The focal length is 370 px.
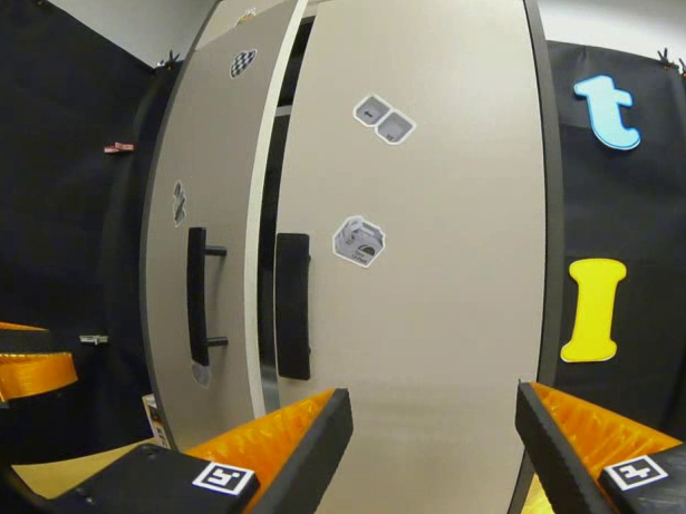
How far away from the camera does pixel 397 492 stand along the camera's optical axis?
306mm

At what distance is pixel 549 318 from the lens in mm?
257

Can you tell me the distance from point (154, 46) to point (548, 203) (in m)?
2.070

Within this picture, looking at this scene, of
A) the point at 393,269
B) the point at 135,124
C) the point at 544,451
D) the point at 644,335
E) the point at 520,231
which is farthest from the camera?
the point at 135,124

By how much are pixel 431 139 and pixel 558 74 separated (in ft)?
2.860

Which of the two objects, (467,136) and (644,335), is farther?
(644,335)

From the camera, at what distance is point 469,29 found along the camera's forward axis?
0.284 meters

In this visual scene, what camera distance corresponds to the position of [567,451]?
0.253 ft

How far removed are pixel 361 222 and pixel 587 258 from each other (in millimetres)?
746

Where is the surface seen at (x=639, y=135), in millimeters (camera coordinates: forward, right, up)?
(682, 810, 383)

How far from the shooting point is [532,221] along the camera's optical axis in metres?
0.260

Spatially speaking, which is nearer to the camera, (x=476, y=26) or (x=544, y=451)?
(x=544, y=451)

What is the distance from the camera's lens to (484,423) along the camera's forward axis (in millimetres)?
273

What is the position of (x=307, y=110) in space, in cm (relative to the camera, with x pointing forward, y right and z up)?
(33.7, -4.3, 16.7)

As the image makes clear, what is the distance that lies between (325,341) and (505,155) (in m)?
0.249

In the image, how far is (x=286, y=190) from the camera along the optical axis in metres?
0.340

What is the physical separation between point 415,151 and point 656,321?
90.7 centimetres

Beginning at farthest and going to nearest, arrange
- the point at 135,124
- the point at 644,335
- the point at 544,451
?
1. the point at 135,124
2. the point at 644,335
3. the point at 544,451

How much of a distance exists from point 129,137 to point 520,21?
1.491m

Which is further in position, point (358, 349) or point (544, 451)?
point (358, 349)

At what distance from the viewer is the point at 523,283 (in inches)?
10.32

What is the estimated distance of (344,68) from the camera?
1.075ft

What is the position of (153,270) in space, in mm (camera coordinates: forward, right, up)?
(452, -269, -26)
